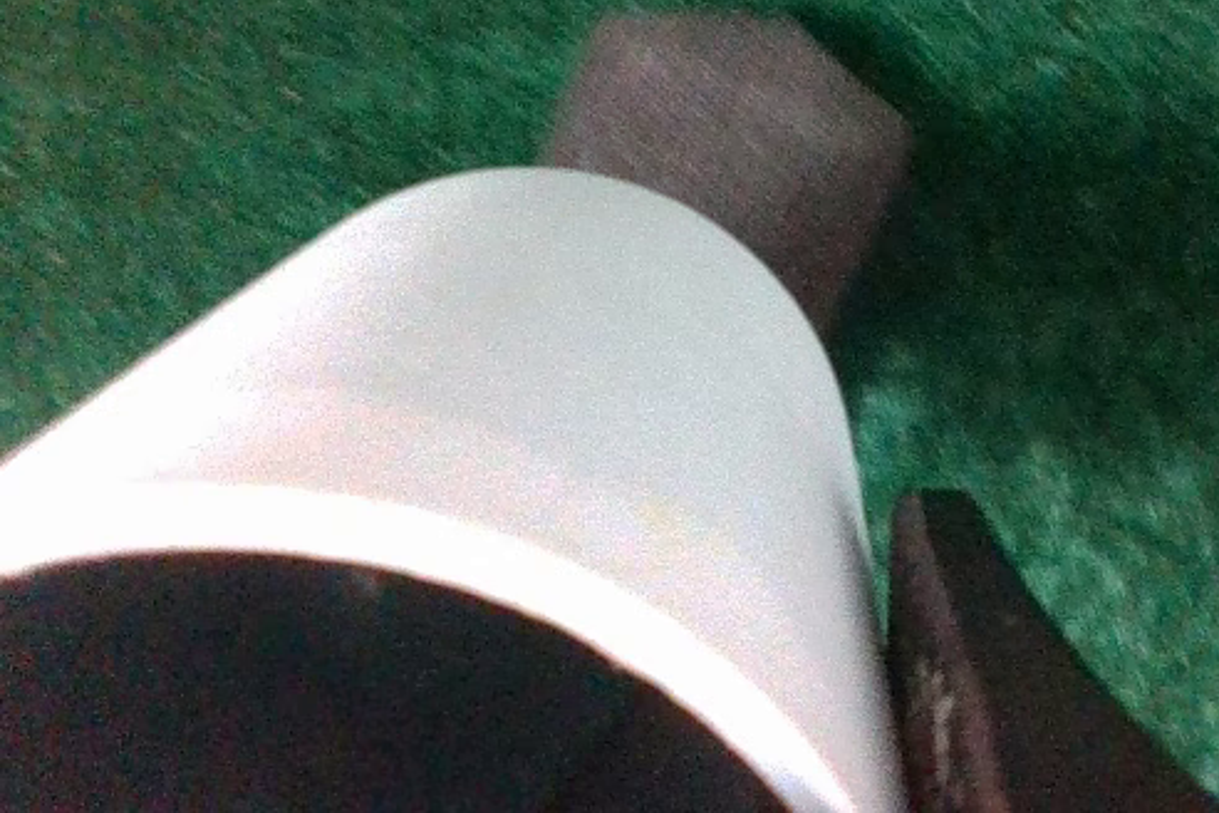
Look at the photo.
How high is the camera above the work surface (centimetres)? 26.5
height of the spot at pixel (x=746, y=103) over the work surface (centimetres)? 2.8
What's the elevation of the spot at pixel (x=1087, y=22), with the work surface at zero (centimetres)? 0.0
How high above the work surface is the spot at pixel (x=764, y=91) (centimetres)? 2.8
